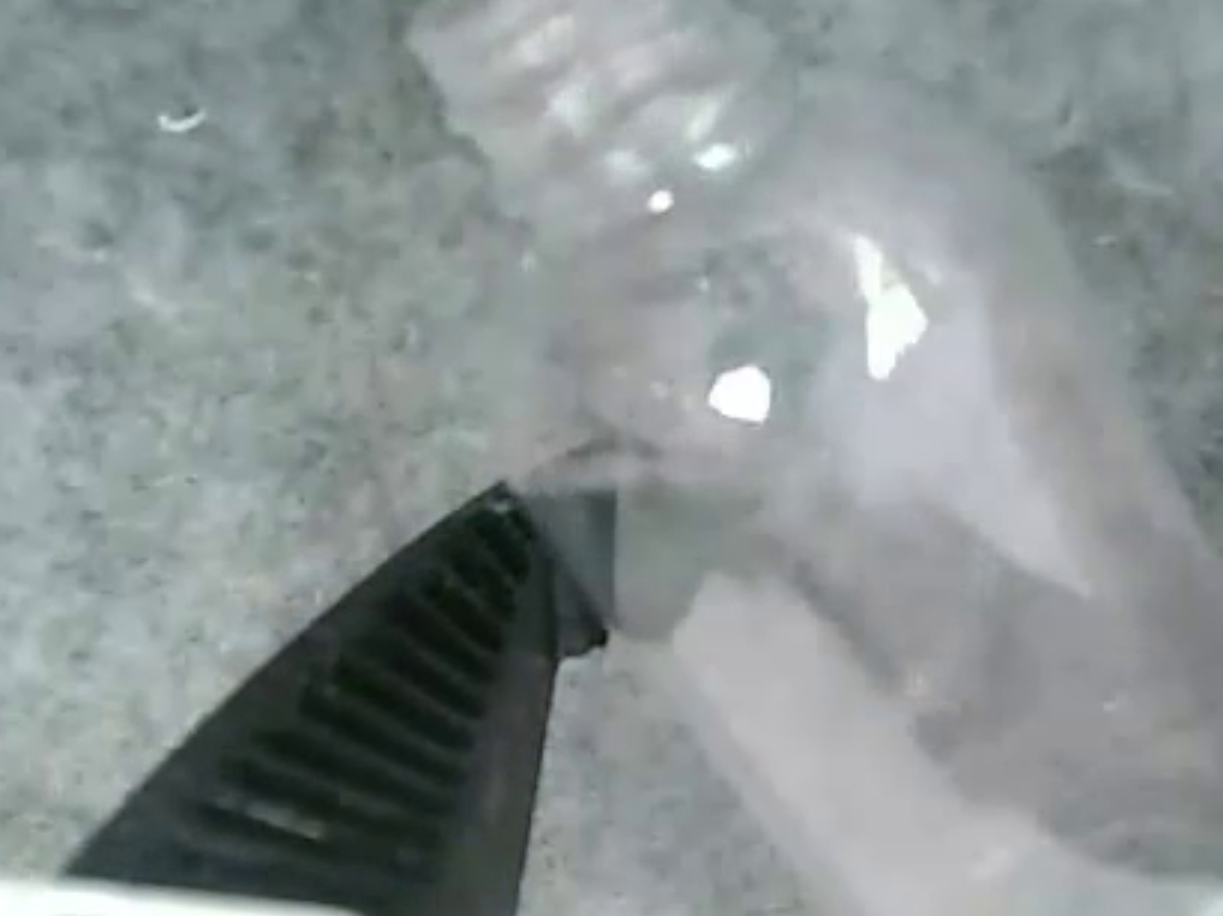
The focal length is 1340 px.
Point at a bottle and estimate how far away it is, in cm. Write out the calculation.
Position in the image: (917, 583)
Edges: (614, 561), (1097, 332)
Apparent span = sqrt((1097 - 614)^2 + (561 - 332)^2) = 535 px
True span ≈ 4.9 cm
Depth = focal length * true span / apparent span = 1340 * 4.9 / 535 = 12.3 cm
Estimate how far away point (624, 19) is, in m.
0.11
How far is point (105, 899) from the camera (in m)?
0.07
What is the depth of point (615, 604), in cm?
12.6
